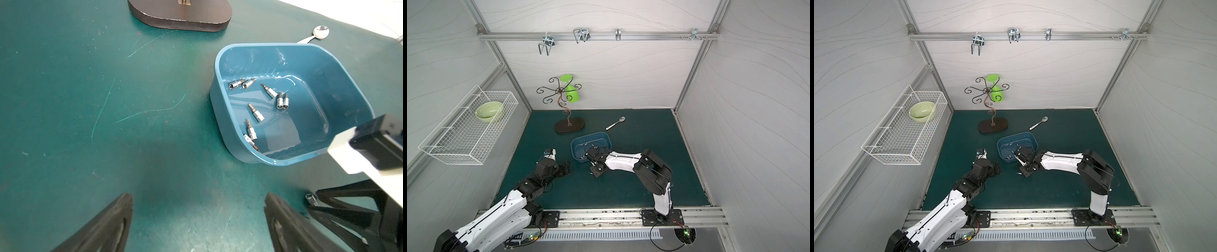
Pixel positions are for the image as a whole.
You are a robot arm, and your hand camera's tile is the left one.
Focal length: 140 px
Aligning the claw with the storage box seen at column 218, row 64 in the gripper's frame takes two centimetres right and seven centimetres up.
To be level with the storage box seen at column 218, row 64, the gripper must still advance thirteen centimetres.
